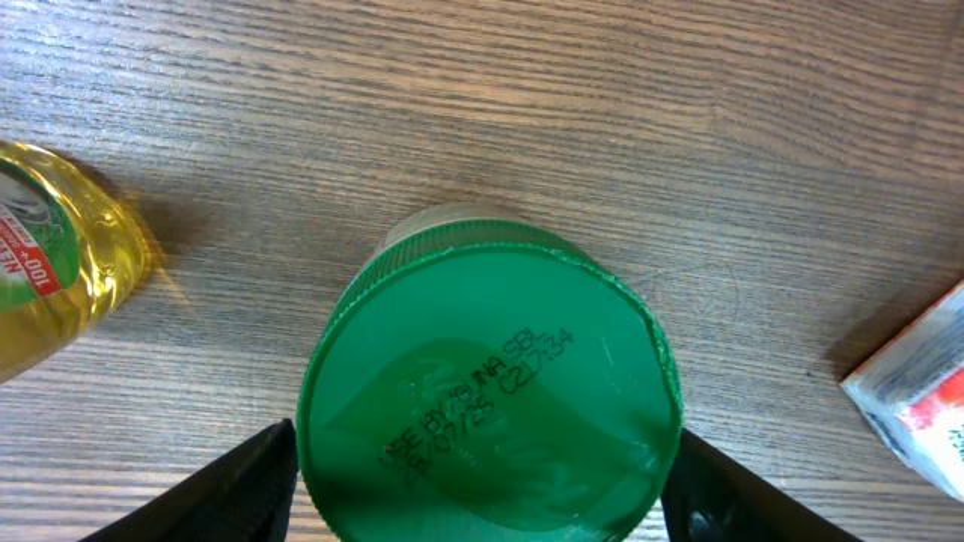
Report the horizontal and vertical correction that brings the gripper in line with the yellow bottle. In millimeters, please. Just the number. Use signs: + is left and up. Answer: [102, 24]
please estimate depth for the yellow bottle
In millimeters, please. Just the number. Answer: 123
